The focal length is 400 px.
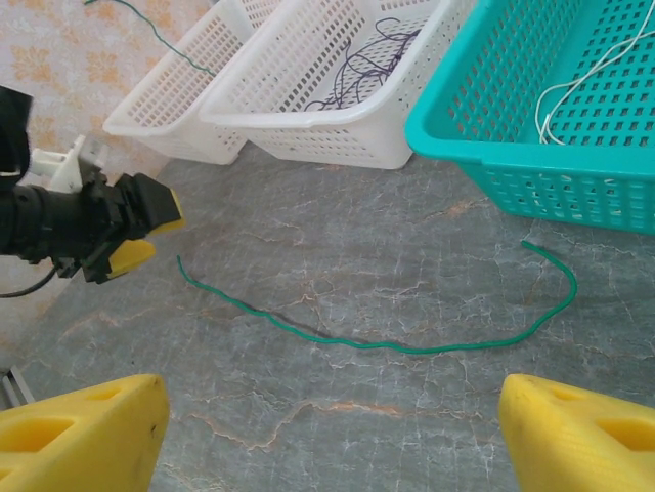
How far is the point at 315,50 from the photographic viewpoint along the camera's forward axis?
53.1 cm

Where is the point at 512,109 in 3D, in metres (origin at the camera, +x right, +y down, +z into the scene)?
(0.144, -0.107, 0.318)

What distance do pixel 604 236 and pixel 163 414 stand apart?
27.8 cm

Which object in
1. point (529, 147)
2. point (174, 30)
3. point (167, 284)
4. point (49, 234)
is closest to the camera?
point (529, 147)

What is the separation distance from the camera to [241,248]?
17.53 inches

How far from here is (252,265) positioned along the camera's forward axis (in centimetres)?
41.9

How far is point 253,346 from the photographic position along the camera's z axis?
35.4 cm

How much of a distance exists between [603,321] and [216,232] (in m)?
0.398

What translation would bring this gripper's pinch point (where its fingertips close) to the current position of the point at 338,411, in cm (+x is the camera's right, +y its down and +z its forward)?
(0.4, 8.4, 18.9)

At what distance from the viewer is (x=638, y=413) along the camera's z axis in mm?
71

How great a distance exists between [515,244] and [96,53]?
675mm

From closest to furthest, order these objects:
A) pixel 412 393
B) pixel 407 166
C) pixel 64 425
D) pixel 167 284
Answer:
pixel 64 425 < pixel 412 393 < pixel 407 166 < pixel 167 284

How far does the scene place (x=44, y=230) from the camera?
0.310 m

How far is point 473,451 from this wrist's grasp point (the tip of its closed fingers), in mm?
179

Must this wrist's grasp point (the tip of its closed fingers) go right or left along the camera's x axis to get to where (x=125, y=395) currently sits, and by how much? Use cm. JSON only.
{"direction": "left", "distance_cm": 4.1}

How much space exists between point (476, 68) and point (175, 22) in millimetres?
627

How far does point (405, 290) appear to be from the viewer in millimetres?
311

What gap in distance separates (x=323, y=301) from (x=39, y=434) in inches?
10.89

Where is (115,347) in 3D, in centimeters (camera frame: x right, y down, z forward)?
(-24.9, 12.1, 45.6)

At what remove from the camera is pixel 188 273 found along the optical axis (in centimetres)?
46.8

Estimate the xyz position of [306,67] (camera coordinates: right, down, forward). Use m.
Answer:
(-0.033, -0.231, 0.524)

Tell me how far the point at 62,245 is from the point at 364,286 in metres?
0.251

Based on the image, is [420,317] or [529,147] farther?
[420,317]

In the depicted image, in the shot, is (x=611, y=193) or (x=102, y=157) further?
(x=102, y=157)

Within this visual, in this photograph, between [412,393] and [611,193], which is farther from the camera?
[412,393]

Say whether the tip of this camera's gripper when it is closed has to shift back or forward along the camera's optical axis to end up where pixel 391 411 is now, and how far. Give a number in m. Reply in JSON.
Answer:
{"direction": "forward", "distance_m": 0.171}

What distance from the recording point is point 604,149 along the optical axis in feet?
0.580
